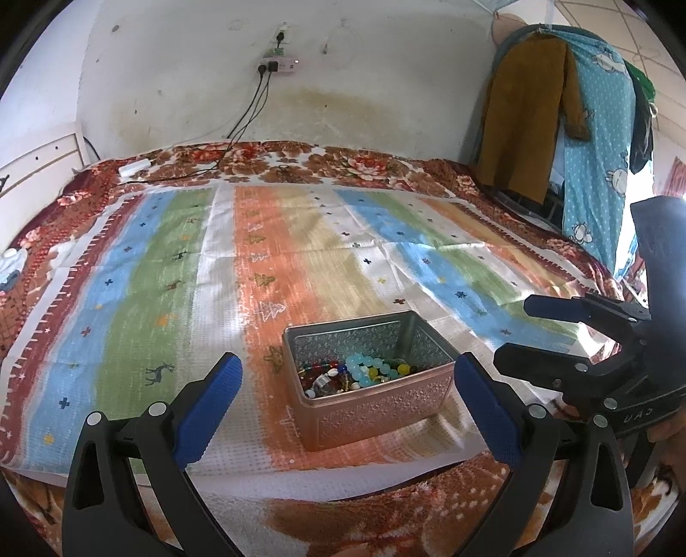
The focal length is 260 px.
**Question:** Check whether the camera can see a striped cloth.
**Answer:** yes

**Question:** Depth reading at pixel (350, 393)?
**Answer:** 17.0 cm

**Question:** How do pixel (545, 181) and pixel (525, 367) compare, which is closer to the camera?
**Answer:** pixel (525, 367)

**Question:** Looking at this photo, what's the depth of the rose-gold embossed metal box?
**Answer:** 19.2 cm

**Question:** How far is the floral blanket at (343, 161) to pixel (198, 84)?
**Answer:** 74.6 cm

